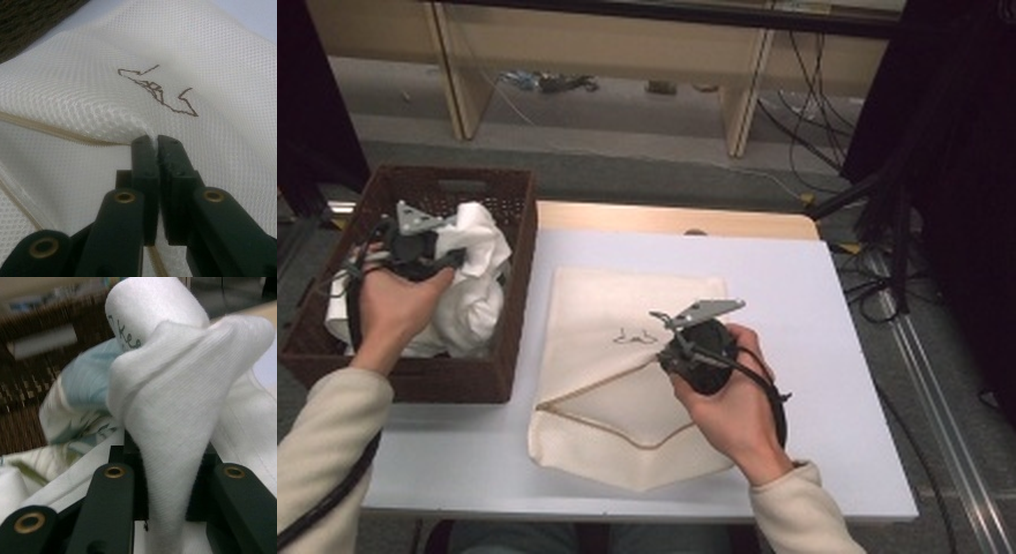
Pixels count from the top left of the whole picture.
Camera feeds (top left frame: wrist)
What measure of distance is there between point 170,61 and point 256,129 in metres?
0.108

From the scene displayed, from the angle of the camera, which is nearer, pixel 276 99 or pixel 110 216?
pixel 110 216

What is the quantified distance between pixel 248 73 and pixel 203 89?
53mm

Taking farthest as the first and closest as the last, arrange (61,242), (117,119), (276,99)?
(276,99) → (117,119) → (61,242)

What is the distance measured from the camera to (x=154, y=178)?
0.254 ft

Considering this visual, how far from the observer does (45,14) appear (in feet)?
0.860

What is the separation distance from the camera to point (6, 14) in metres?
0.227

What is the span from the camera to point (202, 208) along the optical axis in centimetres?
6.6

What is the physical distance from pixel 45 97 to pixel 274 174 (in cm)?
19.7

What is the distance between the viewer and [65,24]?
290mm

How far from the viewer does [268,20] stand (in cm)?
30.7

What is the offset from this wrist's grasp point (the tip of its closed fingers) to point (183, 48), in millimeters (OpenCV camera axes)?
(41, -100, 151)

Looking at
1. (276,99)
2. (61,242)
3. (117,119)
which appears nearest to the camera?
(61,242)

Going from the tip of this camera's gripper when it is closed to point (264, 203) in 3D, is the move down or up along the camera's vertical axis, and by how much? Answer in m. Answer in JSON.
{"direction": "down", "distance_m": 0.043}

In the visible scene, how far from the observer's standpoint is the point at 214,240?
58 millimetres

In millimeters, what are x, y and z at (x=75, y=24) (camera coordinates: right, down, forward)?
(-74, -133, 291)

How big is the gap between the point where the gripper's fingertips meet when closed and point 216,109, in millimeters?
148

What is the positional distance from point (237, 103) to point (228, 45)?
0.065 metres

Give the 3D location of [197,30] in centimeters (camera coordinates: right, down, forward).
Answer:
(6.3, -11.4, 26.7)

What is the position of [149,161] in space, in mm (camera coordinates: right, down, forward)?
(4, 8, 87)

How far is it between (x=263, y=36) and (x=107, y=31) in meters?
0.182

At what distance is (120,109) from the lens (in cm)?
11.8

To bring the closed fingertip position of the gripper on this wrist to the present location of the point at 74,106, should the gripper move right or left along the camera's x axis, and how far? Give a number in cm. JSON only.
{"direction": "left", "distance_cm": 3.5}

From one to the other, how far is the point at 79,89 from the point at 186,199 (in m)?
0.085

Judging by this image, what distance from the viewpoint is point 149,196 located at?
0.078 meters
